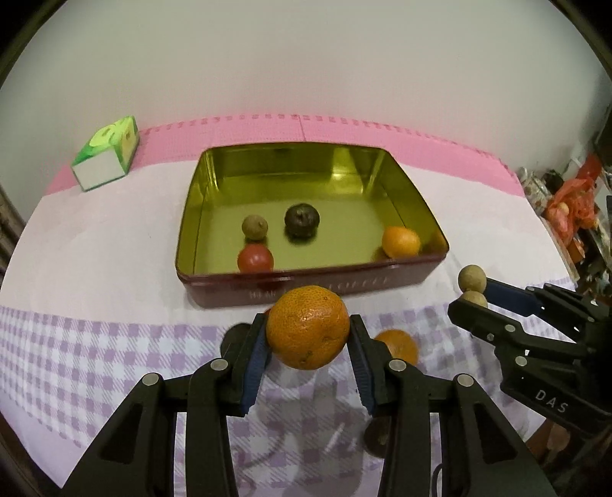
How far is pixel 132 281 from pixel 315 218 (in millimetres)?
198

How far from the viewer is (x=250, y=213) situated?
0.829 ft

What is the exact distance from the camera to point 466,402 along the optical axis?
0.170 ft

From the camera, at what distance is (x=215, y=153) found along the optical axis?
0.803 ft

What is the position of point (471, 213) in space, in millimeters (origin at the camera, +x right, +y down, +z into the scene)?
(273, -74, 313)

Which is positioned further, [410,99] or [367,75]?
[410,99]

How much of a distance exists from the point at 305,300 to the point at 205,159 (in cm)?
22.4

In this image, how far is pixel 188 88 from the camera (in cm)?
32.4

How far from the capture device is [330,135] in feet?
1.251

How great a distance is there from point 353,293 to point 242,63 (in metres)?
0.430

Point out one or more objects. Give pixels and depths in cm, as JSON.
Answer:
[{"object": "longan", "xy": [255, 226], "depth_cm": 21.5}, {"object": "tomato", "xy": [255, 259], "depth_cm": 18.8}, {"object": "small orange", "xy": [401, 242], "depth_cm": 21.3}, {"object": "dark round fruit", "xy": [301, 219], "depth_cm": 22.7}, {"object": "red toffee tin", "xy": [382, 283], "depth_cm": 20.3}]

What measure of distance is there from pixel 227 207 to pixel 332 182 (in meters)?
0.139

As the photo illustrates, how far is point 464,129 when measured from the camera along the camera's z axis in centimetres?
43.8

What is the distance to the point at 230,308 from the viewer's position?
0.624ft

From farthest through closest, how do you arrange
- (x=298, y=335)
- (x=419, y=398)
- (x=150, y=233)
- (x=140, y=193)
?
(x=140, y=193)
(x=150, y=233)
(x=298, y=335)
(x=419, y=398)

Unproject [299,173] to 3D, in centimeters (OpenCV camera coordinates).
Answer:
(-0.9, -11.2, 29.8)

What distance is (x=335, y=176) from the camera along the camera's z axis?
0.998ft

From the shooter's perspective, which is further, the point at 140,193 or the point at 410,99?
the point at 410,99
